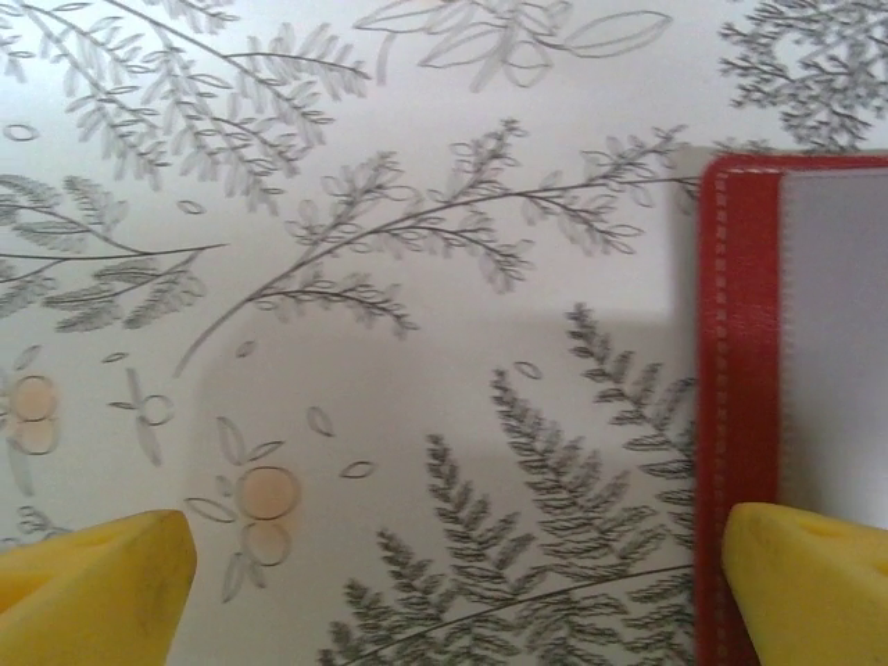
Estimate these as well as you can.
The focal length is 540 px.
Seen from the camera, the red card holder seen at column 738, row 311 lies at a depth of 98 mm.
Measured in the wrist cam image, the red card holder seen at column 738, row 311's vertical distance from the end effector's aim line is 33 mm up.
